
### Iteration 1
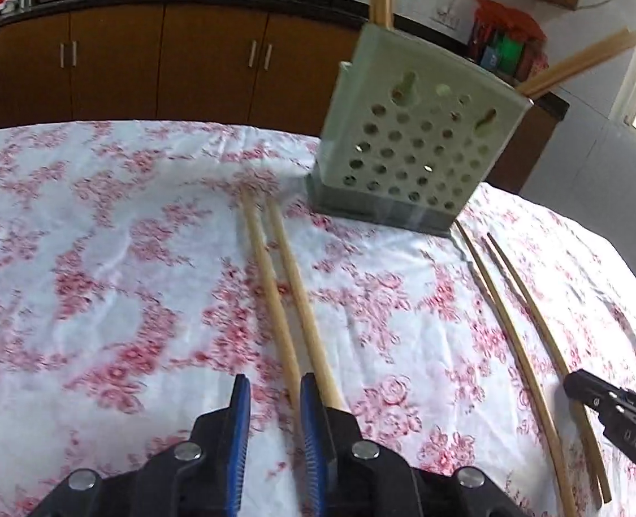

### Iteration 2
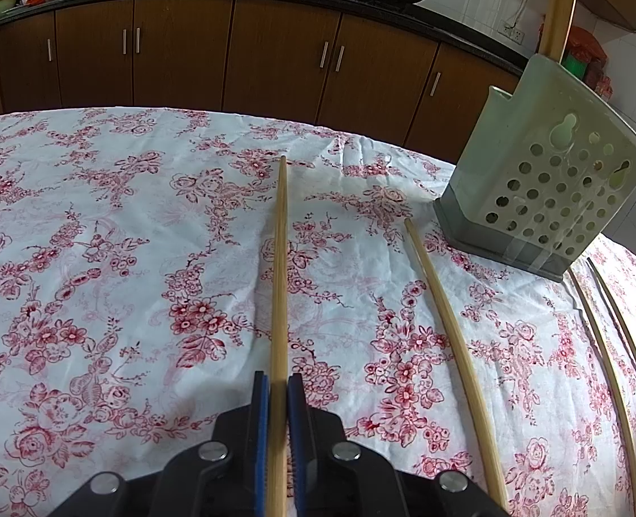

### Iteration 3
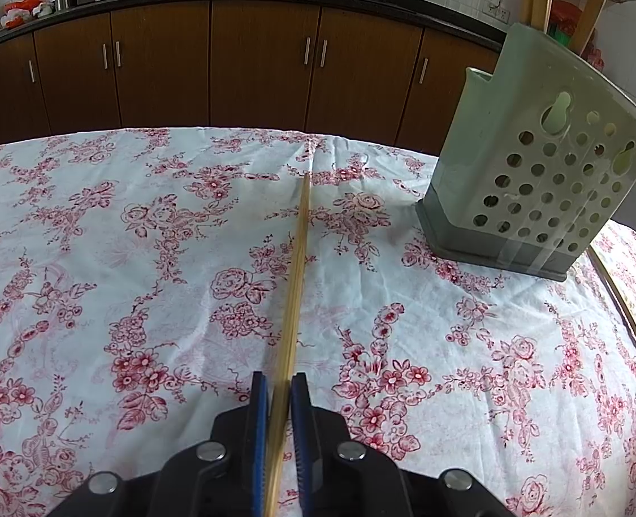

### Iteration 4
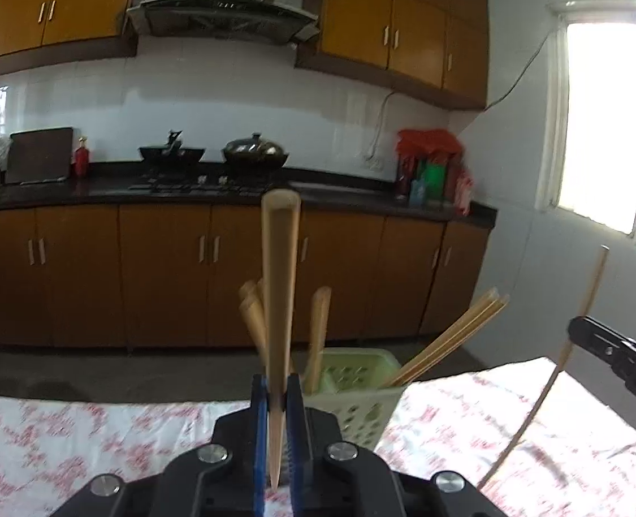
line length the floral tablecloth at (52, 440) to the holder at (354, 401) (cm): 36
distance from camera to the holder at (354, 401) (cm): 30
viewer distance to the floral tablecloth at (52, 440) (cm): 28
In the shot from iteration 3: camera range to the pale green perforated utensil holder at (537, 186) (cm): 17
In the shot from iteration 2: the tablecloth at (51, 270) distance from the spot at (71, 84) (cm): 151
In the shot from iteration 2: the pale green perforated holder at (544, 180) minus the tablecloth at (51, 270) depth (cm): 5
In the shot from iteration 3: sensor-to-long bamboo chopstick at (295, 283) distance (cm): 16
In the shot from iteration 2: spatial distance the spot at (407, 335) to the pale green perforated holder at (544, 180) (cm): 14
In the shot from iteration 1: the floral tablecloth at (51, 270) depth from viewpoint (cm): 15
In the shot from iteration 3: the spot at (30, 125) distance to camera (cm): 109
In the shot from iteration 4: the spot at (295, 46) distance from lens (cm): 175
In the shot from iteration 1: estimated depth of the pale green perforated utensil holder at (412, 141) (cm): 23
